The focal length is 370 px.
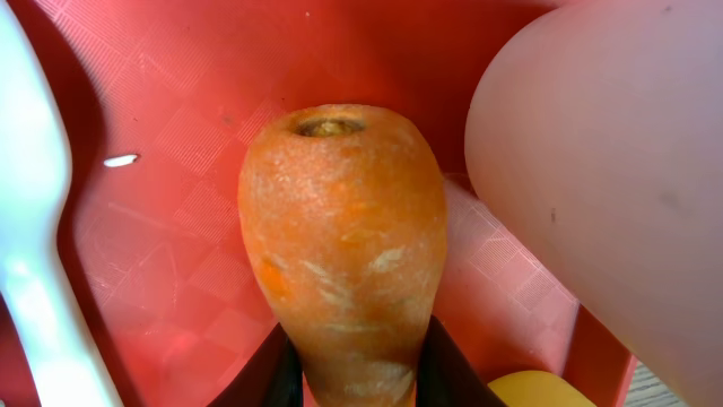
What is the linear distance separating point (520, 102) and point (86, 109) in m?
0.086

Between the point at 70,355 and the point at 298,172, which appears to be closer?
the point at 298,172

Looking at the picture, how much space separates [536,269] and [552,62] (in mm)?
79

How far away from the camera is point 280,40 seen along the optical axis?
0.078 meters

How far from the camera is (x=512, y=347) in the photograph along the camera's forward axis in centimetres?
13.2

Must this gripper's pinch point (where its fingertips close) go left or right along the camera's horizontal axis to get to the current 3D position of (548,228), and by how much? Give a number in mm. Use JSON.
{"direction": "right", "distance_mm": 33}

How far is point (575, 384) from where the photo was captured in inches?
5.53

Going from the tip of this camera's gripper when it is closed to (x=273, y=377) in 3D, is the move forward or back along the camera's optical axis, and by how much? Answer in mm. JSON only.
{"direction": "back", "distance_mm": 28}

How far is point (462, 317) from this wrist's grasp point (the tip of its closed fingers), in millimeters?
42

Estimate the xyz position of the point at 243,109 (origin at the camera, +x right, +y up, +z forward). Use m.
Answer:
(-0.026, 0.021, 0.081)

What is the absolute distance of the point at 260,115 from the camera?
8.3cm

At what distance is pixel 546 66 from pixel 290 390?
3.24 inches

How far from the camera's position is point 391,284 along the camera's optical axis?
65 millimetres

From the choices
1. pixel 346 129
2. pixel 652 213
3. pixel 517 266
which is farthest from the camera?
pixel 517 266

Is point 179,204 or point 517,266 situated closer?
point 179,204

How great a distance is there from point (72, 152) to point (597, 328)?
0.164 metres

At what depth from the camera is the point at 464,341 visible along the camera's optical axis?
0.409 feet

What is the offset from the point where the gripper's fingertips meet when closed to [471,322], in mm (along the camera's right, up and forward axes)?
(38, -6, 27)

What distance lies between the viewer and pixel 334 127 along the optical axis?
0.232ft

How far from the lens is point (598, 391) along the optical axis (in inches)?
5.33

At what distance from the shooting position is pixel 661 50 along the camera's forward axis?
0.142ft

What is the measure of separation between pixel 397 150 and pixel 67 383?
97 mm

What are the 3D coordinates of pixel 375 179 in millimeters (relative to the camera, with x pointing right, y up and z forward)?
(2, 4, 62)

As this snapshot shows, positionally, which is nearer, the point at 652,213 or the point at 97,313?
the point at 652,213

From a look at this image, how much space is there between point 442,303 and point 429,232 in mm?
56

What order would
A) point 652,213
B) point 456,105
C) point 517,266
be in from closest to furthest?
1. point 652,213
2. point 456,105
3. point 517,266

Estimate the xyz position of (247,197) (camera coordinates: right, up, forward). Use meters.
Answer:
(-0.021, 0.001, 0.066)
